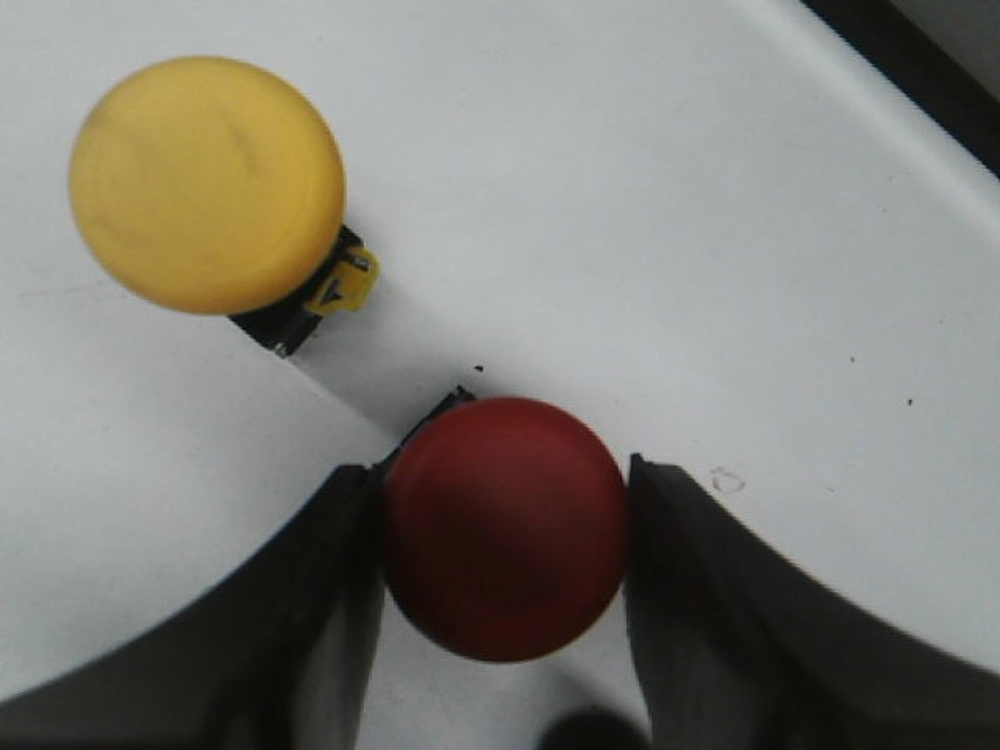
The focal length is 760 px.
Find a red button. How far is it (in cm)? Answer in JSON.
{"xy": [508, 503], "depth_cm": 11.1}
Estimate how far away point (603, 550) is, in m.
0.112
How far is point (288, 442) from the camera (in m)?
0.184
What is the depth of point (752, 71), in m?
0.213
